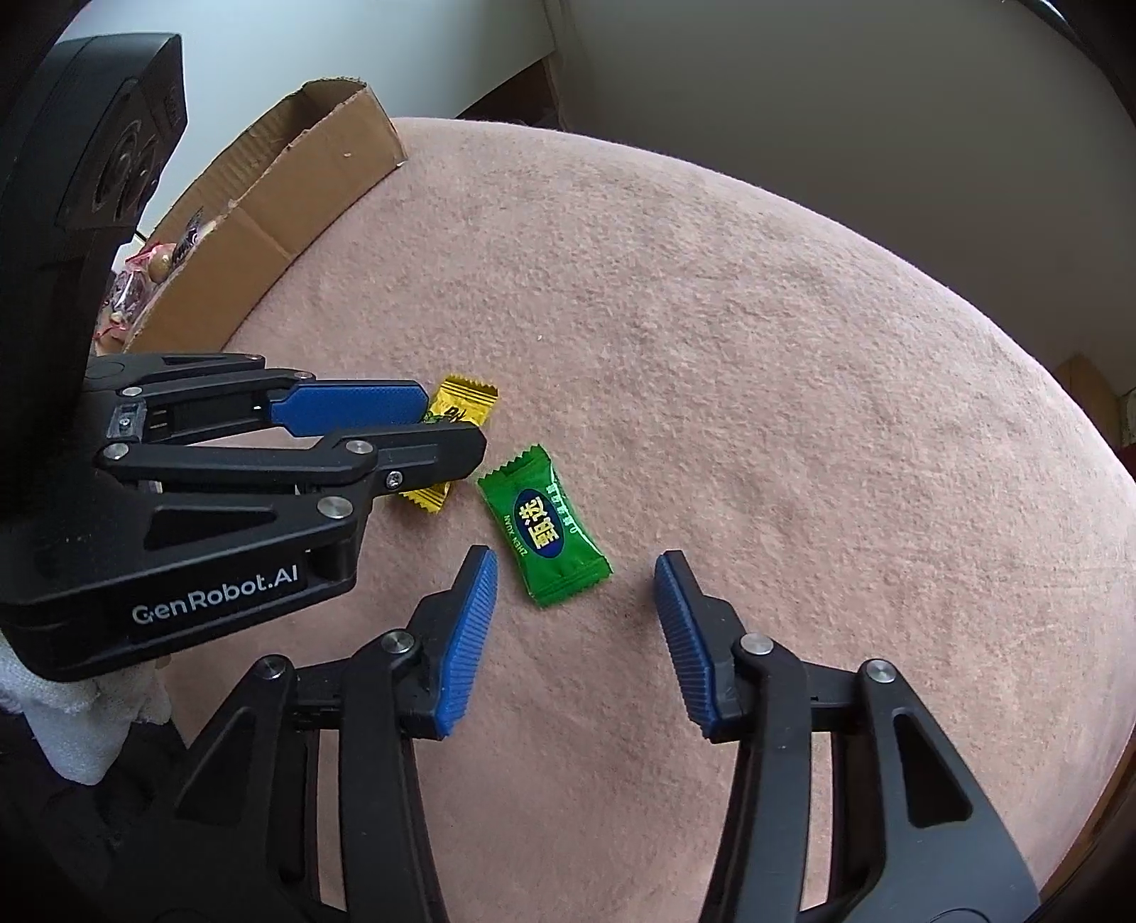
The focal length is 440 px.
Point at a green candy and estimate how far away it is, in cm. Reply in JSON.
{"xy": [561, 562], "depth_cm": 12.8}
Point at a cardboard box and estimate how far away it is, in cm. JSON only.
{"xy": [325, 142], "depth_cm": 17.0}
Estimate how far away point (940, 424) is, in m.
0.118
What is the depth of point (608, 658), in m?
0.122
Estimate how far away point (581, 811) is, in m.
0.106
